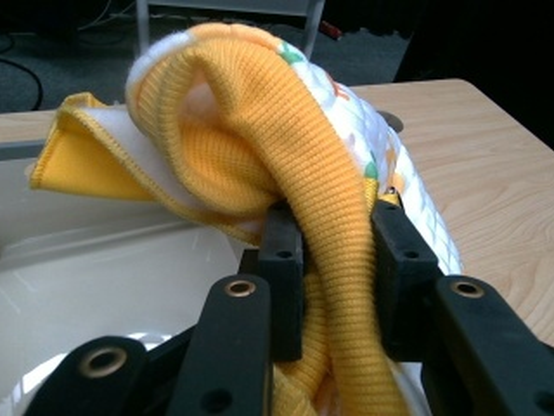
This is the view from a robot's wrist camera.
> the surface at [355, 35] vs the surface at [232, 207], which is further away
surface at [355, 35]
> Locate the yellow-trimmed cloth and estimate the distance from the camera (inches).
[274, 148], 3in
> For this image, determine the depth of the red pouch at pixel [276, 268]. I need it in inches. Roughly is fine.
Not visible.
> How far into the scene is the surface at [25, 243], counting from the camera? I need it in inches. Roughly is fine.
11
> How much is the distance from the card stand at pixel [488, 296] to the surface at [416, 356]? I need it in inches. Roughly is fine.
Not in view.
